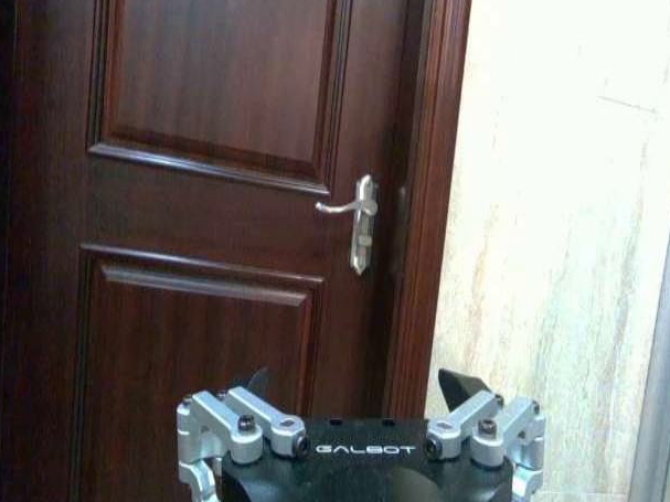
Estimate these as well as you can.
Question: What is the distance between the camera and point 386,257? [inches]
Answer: 27.8 in

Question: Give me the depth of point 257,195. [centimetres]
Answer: 69.2 cm

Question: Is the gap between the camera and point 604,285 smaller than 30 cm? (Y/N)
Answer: N

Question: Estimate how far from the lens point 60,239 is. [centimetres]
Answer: 64.2 cm

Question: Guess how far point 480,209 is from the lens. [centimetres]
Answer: 65.8 cm

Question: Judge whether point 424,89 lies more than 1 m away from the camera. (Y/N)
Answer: N

